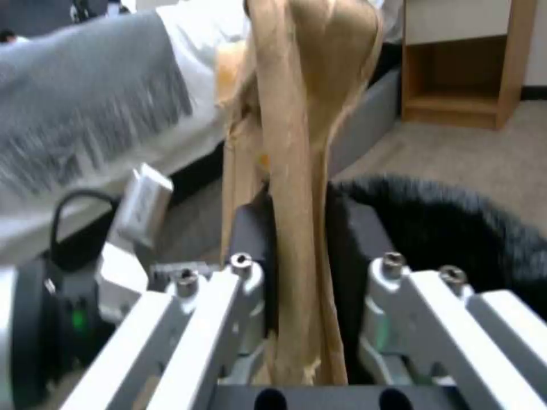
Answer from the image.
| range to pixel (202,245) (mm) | 909 |
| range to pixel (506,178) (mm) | 879 |
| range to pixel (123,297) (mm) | 187 |
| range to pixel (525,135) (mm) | 1035 |
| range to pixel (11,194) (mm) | 493 |
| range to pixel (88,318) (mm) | 180 |
